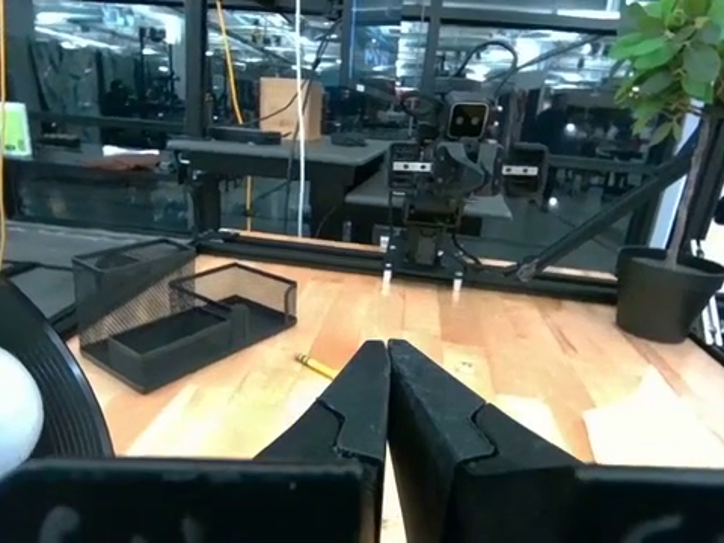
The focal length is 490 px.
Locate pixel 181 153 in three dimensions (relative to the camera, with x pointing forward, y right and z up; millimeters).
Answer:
(1121, -422, 276)

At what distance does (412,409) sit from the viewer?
0.256 ft

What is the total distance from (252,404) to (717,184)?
24.68 inches

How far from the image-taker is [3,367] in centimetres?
16.8

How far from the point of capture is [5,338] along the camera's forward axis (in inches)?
7.35

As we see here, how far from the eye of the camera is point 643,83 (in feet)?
1.795

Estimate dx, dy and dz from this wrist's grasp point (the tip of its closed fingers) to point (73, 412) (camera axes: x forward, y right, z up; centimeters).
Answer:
(9.4, -13.0, -4.1)

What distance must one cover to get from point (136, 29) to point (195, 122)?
2693 mm

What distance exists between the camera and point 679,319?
0.608 metres

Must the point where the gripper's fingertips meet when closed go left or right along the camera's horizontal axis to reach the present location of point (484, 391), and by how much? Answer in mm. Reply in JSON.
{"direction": "right", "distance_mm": 112}

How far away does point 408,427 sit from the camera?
0.264ft

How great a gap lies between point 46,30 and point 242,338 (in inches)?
150.54

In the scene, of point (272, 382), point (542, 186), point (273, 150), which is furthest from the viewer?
point (273, 150)

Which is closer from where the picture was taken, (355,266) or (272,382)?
(272,382)

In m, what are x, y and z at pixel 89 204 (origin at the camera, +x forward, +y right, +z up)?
(3.536, -2.034, 0.501)

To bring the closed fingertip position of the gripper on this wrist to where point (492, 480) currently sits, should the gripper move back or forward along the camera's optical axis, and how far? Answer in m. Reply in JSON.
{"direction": "back", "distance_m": 0.060}

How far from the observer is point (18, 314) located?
0.617 feet

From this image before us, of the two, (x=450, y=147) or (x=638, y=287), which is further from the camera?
(x=638, y=287)

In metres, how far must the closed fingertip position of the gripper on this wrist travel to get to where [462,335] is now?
0.496

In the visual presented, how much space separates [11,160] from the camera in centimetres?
198.5

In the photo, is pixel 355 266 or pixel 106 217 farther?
pixel 106 217

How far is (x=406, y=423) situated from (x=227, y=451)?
0.311 metres

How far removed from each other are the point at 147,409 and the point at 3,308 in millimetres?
232

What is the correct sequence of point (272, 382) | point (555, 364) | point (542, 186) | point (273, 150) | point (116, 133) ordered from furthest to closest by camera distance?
point (116, 133), point (273, 150), point (542, 186), point (555, 364), point (272, 382)

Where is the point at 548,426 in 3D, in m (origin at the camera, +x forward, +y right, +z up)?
(0.429, 0.161, -0.135)

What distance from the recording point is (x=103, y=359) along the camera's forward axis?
0.427 metres

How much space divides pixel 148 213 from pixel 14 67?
1346mm
